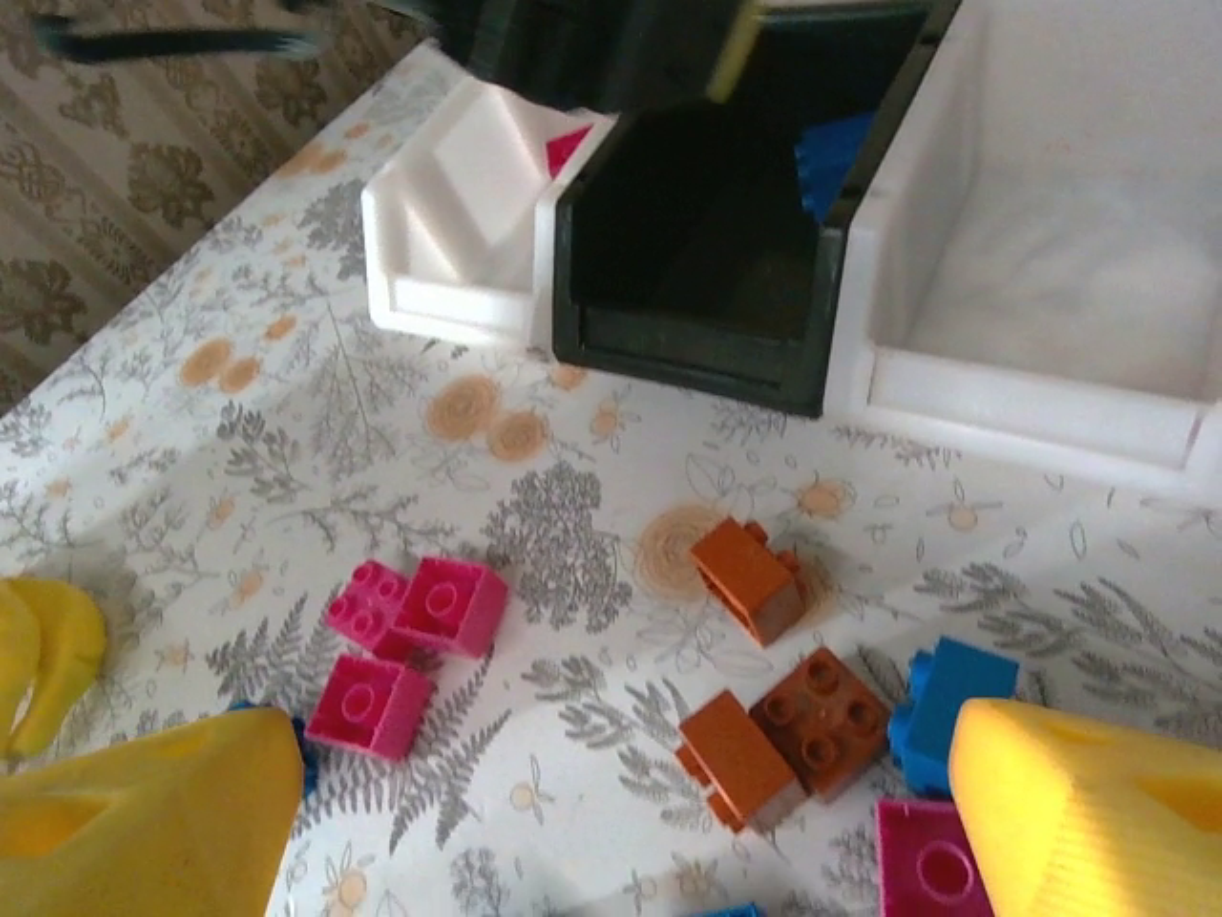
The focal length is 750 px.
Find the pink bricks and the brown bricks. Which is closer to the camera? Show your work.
Pink bricks: at (411, 640), depth ≈ 28.9 cm
Brown bricks: at (749, 579), depth ≈ 23.6 cm
Depths: 23.6 < 28.9
Answer: brown bricks
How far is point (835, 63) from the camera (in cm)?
33.3
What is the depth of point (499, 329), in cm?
34.1
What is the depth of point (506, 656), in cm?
28.5
